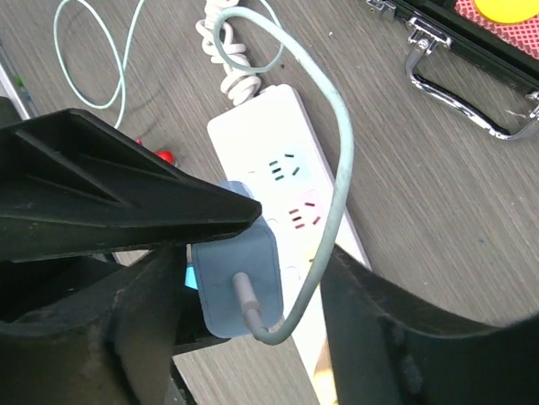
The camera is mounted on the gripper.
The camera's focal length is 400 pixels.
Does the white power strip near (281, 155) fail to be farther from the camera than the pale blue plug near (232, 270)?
no
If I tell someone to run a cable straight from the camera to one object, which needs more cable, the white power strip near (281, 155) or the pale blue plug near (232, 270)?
the white power strip
